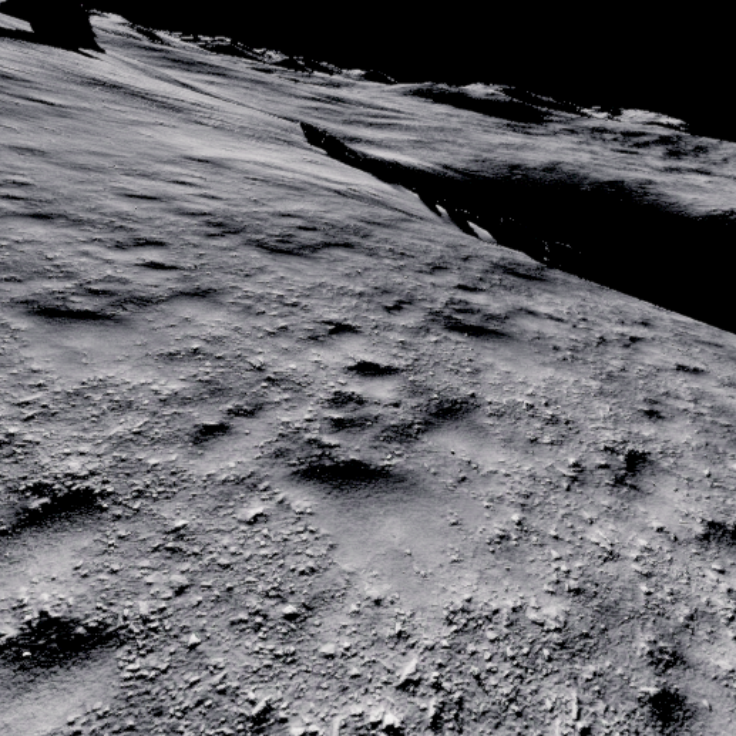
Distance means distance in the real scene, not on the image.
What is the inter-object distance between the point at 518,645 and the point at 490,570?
57 cm

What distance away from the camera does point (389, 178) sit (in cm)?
2266

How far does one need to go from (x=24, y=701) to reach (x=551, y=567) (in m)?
3.70

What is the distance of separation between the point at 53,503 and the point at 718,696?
5.04 metres

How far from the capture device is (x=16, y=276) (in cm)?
622

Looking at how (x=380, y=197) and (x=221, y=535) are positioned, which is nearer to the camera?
(x=221, y=535)

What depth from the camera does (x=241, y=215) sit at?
10.5 metres

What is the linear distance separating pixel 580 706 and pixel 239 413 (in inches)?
143

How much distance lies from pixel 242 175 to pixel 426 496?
1280 cm

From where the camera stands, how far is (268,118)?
30422 millimetres

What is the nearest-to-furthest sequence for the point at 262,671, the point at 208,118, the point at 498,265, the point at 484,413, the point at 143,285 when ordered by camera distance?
the point at 262,671
the point at 484,413
the point at 143,285
the point at 498,265
the point at 208,118

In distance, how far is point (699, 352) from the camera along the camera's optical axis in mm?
8972

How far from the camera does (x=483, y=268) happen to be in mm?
10638

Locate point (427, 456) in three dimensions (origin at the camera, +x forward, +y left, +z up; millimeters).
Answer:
(4843, -624, -903)

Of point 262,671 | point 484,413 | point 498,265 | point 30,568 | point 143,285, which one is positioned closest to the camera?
point 262,671

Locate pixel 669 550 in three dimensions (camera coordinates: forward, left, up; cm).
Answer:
(442, -283, -169)

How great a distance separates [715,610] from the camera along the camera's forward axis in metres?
3.97

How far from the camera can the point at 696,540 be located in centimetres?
460

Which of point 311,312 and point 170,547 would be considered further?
point 311,312

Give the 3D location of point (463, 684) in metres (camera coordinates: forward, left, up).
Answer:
(3.11, -0.62, -2.03)

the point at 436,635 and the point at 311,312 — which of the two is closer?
the point at 436,635

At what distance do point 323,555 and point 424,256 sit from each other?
26.7 ft

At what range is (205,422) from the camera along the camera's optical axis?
4618 millimetres
